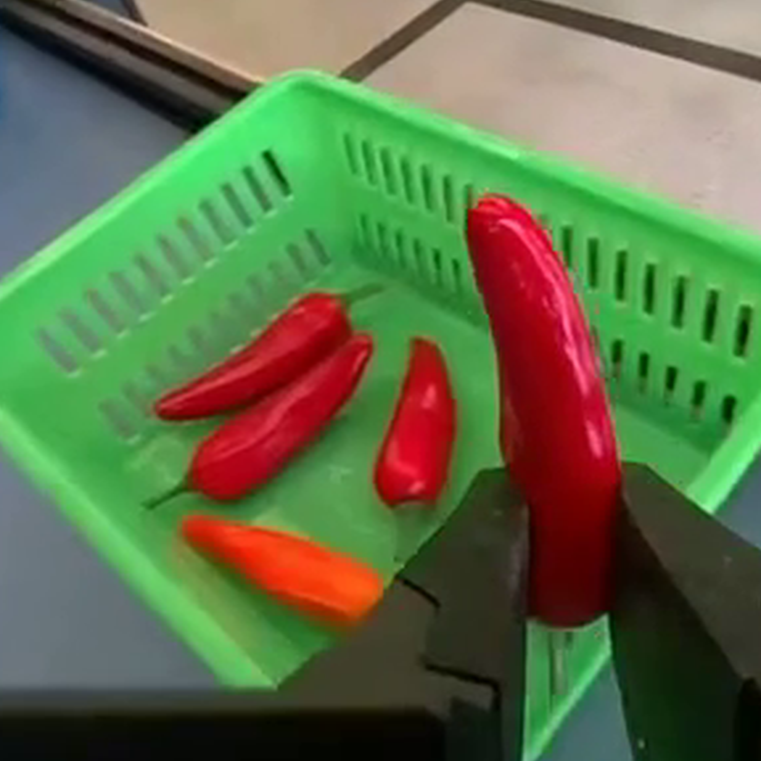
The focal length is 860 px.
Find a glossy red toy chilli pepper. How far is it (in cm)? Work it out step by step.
Position in the image: (545, 410)
Edges: (502, 416), (606, 398)
Apparent size = √((606 − 502)² + (416 − 398)²) = 106 px
Real size ≈ 1.2 cm
Depth = focal length × real size ÷ apparent size = 860 × 1.2 ÷ 106 = 9.7 cm
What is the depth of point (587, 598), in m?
0.095
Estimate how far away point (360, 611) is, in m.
0.176
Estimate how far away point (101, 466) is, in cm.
21.0
